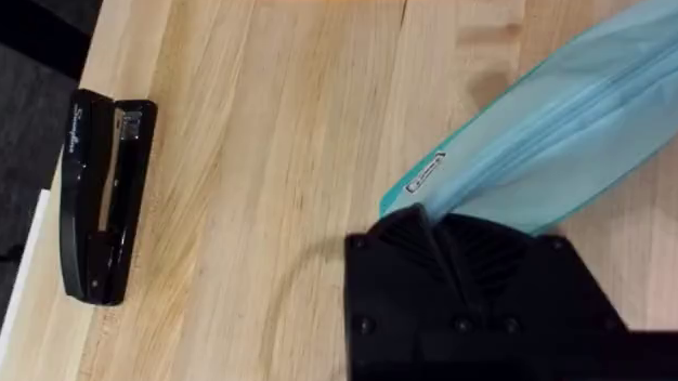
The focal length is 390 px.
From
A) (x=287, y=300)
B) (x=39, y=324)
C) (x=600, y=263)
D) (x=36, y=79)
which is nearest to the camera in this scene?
(x=600, y=263)

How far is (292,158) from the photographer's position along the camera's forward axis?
0.33 m

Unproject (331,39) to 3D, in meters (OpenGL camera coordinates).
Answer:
(-0.006, 0.128, -0.337)

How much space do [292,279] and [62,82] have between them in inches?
67.98

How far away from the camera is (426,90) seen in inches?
12.11

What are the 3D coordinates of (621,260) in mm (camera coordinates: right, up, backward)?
(181, -45, -254)

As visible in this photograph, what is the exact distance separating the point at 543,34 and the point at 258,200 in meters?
0.25

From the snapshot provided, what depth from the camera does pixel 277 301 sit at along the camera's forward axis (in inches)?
12.01

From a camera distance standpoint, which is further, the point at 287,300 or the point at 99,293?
the point at 99,293

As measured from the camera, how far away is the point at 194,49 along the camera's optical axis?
37.3 cm

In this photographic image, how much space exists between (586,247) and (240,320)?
254 millimetres

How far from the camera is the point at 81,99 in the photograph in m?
0.31

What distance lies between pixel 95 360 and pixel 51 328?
5.9 centimetres

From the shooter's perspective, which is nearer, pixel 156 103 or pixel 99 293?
pixel 99 293

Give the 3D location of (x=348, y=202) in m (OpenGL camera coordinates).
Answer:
(0.007, -0.010, -0.306)

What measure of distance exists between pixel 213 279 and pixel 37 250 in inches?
7.69

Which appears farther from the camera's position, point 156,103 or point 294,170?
point 156,103

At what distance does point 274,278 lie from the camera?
1.015 ft

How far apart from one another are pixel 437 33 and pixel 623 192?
6.90 inches

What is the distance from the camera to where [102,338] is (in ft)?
1.11

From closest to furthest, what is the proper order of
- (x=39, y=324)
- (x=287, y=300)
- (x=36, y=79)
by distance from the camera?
1. (x=287, y=300)
2. (x=39, y=324)
3. (x=36, y=79)

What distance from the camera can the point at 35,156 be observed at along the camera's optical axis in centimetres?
154.4

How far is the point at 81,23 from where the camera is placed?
1471 millimetres
